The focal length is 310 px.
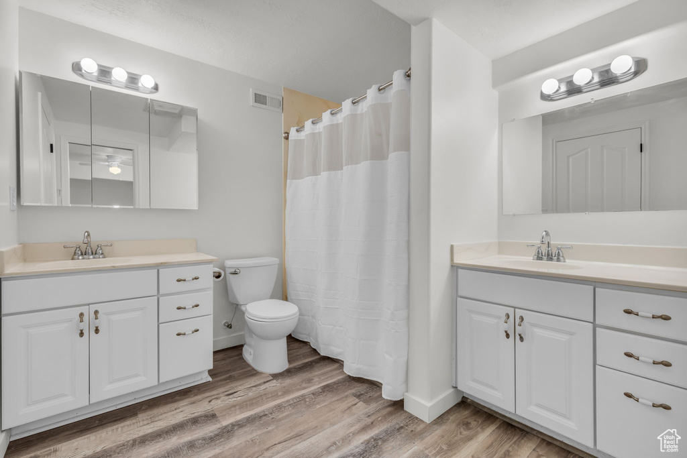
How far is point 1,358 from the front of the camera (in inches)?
56.2

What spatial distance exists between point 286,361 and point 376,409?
2.58 ft

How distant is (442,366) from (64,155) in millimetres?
2614

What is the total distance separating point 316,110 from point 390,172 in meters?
1.59

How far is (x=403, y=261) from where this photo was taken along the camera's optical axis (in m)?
1.82

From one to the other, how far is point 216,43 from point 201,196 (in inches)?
43.7

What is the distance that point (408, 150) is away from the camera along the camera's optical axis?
1.84 metres

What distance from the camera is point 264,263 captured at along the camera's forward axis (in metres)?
2.54

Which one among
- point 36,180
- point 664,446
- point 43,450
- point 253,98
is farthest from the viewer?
point 253,98

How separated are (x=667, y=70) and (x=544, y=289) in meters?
1.29

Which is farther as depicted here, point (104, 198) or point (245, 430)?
point (104, 198)

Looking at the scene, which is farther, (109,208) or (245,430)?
(109,208)

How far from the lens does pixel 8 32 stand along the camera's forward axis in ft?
5.38

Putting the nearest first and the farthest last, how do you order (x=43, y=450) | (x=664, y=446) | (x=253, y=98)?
(x=664, y=446)
(x=43, y=450)
(x=253, y=98)

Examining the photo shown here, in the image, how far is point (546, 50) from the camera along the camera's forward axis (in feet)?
6.36

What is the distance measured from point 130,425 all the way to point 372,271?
1552 millimetres

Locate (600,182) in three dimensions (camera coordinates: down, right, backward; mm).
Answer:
(-270, 1473, -1801)

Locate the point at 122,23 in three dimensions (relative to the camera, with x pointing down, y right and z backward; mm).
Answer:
(-1314, -1415, -2008)

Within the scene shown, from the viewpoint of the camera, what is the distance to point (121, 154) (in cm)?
212

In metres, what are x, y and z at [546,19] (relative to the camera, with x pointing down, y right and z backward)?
(-1.17, 1.13, -1.75)

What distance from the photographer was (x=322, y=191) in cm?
245

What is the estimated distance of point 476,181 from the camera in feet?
6.60

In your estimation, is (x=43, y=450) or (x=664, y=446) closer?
(x=664, y=446)
